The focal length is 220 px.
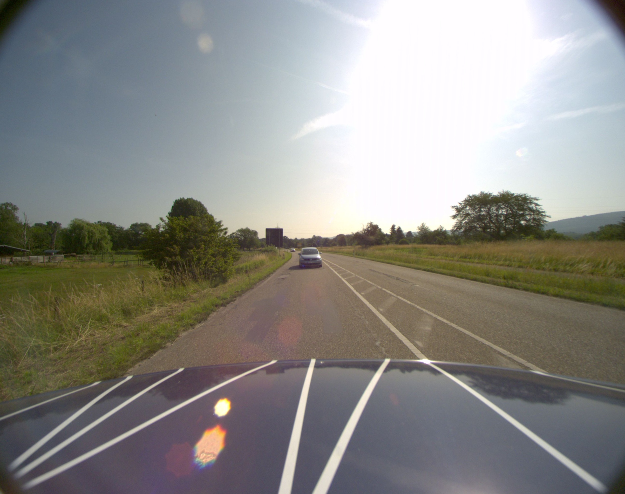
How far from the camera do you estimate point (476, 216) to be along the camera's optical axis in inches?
2184

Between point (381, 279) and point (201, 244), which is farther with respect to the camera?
point (201, 244)

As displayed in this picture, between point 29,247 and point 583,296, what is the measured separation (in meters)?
91.7

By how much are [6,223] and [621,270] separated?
9639 cm

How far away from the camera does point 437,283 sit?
356 inches

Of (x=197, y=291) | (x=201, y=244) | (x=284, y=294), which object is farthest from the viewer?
(x=201, y=244)

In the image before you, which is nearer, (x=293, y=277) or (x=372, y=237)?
(x=293, y=277)

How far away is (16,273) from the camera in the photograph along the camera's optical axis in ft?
100

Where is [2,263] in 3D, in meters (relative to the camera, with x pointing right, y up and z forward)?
(-54.75, -2.43, 38.55)

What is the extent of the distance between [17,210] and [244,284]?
82.5m

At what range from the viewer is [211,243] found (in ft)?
38.6

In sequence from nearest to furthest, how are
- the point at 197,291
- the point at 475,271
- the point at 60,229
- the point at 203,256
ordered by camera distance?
1. the point at 197,291
2. the point at 203,256
3. the point at 475,271
4. the point at 60,229

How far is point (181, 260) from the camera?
1041cm

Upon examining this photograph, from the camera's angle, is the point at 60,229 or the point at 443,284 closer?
the point at 443,284

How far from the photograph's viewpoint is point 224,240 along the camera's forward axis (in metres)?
13.2

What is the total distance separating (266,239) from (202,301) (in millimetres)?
32402

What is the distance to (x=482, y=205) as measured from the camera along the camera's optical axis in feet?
184

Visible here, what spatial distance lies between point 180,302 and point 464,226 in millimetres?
67482

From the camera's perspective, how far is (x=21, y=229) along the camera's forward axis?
54.3m

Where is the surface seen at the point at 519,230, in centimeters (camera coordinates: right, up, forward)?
(4974, 462, 5300)

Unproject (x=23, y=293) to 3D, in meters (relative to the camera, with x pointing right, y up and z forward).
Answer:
(-21.57, -3.27, 16.27)

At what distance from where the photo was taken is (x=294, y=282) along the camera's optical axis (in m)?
10.6

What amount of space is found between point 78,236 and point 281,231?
78.6m
